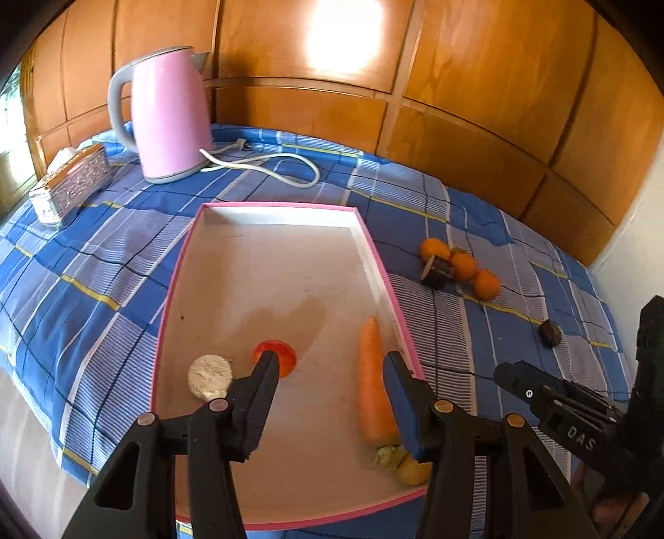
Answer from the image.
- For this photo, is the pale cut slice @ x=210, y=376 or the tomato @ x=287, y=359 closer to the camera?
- The pale cut slice is closer to the camera.
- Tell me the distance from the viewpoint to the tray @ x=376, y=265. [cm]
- Roughly 24.5 cm.
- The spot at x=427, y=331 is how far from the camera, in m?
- Around 0.238 m.
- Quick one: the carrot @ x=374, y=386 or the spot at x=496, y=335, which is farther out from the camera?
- The spot at x=496, y=335 is more distant.
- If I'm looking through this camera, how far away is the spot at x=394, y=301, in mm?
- The spot at x=394, y=301 sits about 215 mm away.
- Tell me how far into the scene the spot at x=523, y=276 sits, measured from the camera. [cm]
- About 33.1 cm from the camera.
